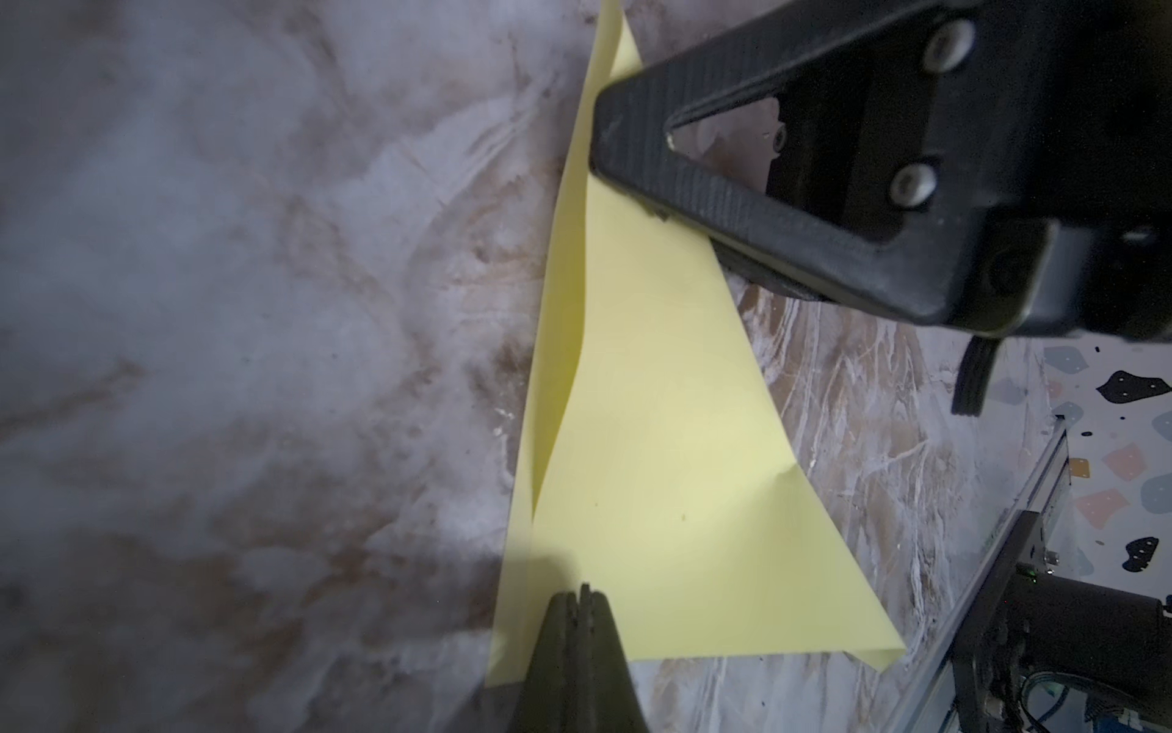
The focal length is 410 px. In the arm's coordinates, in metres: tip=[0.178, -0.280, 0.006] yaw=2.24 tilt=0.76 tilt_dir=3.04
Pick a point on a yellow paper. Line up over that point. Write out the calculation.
Yellow paper: at (669, 507)
Where the gripper would land: (577, 606)
Error right in the image ≈ 0.028 m
Error up in the image ≈ 0.017 m
Image right, in the arm's axes = (cos(yaw), sin(yaw)) = (cos(2.24), sin(2.24)) = (-0.620, 0.784)
Image up, in the arm's axes = (-sin(yaw), cos(yaw)) = (-0.784, -0.620)
Move = error right × image right + error up × image up = 0.028 × (-0.620, 0.784) + 0.017 × (-0.784, -0.620) = (-0.031, 0.011) m
Goal = tip + move = (0.178, -0.280) + (-0.031, 0.011) = (0.147, -0.269) m
Length of the move = √((-0.031)² + 0.011²) = 0.033 m
Lined up to begin with (within 0.02 m)? 0.033 ≥ 0.02, so no
